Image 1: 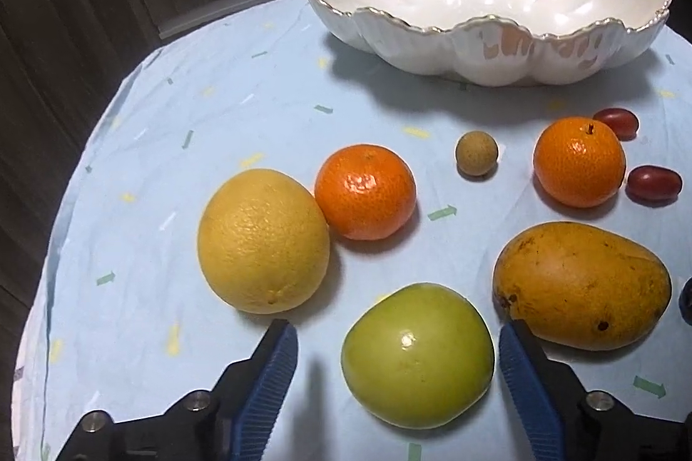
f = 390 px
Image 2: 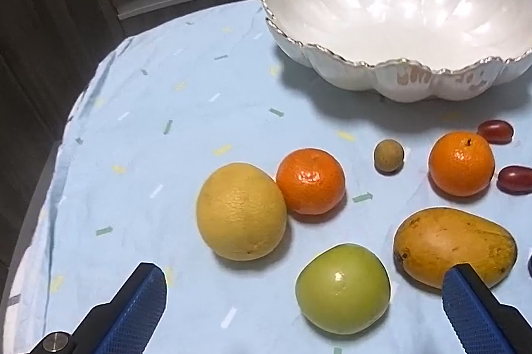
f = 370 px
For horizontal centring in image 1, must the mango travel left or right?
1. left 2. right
1.
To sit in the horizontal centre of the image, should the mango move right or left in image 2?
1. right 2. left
2.
